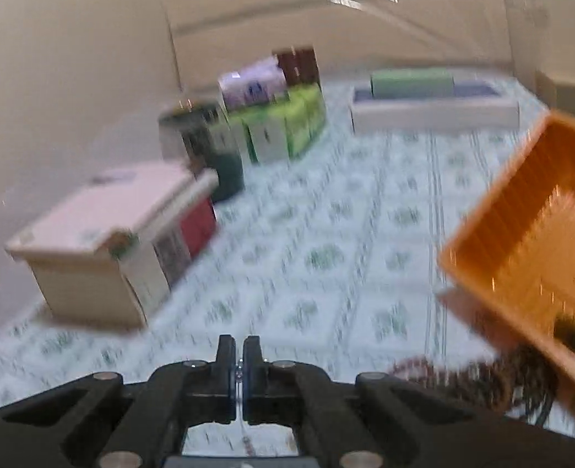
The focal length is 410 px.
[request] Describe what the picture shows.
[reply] A black gripper reaches over a pale, patterned surface with several boxes at the back and left, an orange container on the right, and a dark tangled item beside it.
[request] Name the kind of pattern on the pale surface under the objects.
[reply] Grid of squares with small motifs
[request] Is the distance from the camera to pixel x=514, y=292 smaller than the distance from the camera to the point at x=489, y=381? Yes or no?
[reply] No.
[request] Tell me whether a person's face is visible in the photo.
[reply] No, it isn't
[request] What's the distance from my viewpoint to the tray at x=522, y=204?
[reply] Roughly 365 millimetres.
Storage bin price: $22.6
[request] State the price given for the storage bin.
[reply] $22.6
